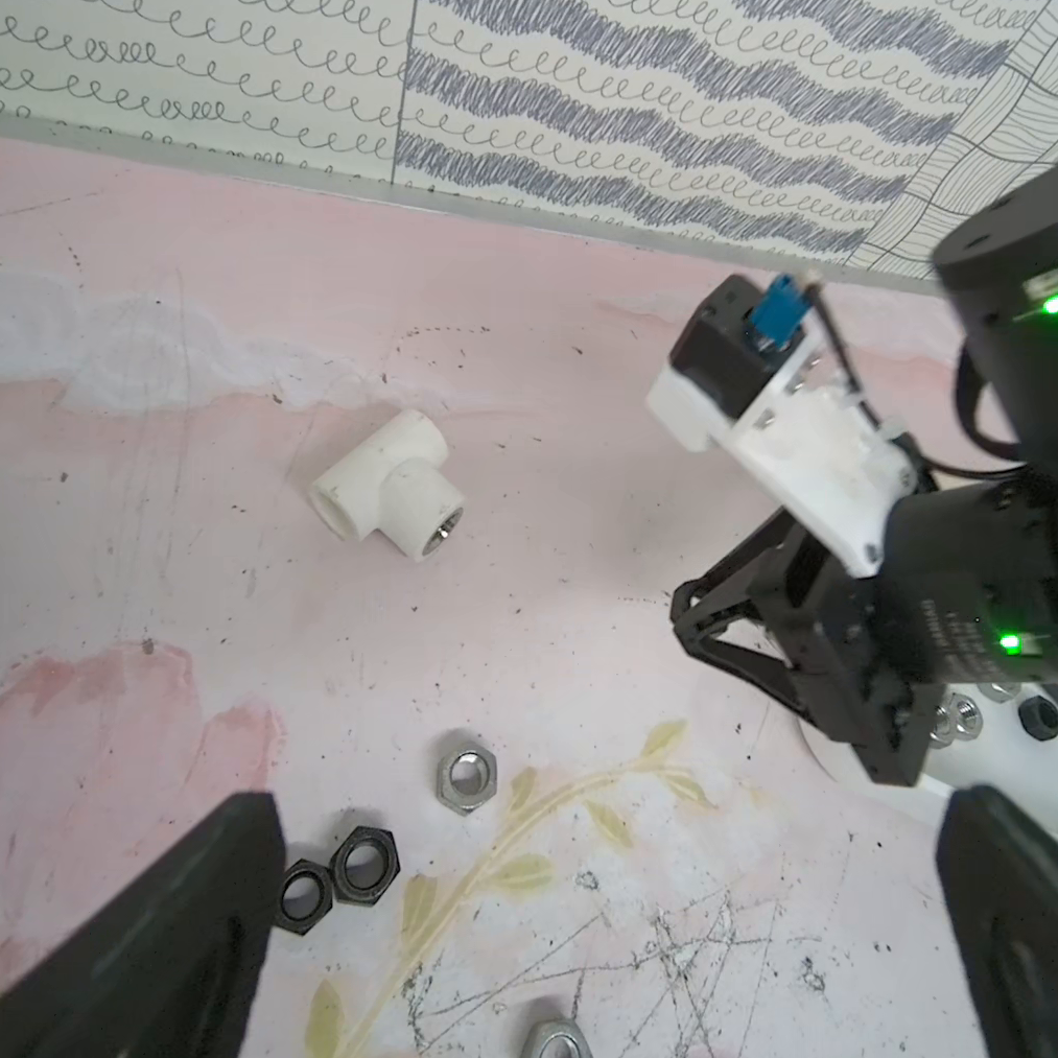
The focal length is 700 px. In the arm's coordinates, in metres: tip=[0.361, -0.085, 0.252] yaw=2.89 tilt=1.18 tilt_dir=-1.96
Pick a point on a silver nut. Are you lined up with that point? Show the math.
Silver nut: pixel (468, 772)
Going straight down, the gripper lands at: (422, 969)
Gap right in the picture ≈ 0.008 m
Gap up in the picture ≈ 0.065 m
Picture right, in the arm's axes = (cos(yaw), sin(yaw)) = (cos(2.89), sin(2.89)) = (-0.969, 0.249)
Picture up, in the arm's axes = (-sin(yaw), cos(yaw)) = (-0.249, -0.969)
Move = gap right × picture right + gap up × picture up = 0.008 × (-0.969, 0.249) + 0.065 × (-0.249, -0.969) = (-0.024, -0.061) m
Target = tip + move = (0.361, -0.085) + (-0.024, -0.061) = (0.337, -0.146) m
Distance to move = √((-0.024)² + (-0.061)²) = 0.066 m
Lined up (within 0.02 m)? 0.066 ≥ 0.02, so no
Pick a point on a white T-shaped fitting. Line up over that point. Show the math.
White T-shaped fitting: pixel (384, 489)
Going straight down, the gripper lands at: (422, 969)
Gap right in the picture ≈ -0.050 m
Gap up in the picture ≈ 0.169 m
Picture right, in the arm's axes = (cos(yaw), sin(yaw)) = (cos(2.89), sin(2.89)) = (-0.969, 0.249)
Picture up, in the arm's axes = (-sin(yaw), cos(yaw)) = (-0.249, -0.969)
Move = gap right × picture right + gap up × picture up = -0.050 × (-0.969, 0.249) + 0.169 × (-0.249, -0.969) = (0.006, -0.176) m
Target = tip + move = (0.361, -0.085) + (0.006, -0.176) = (0.367, -0.261) m
Distance to move = √(0.006² + (-0.176)²) = 0.176 m
Lined up before the move (within 0.02 m)? 0.176 ≥ 0.02, so no
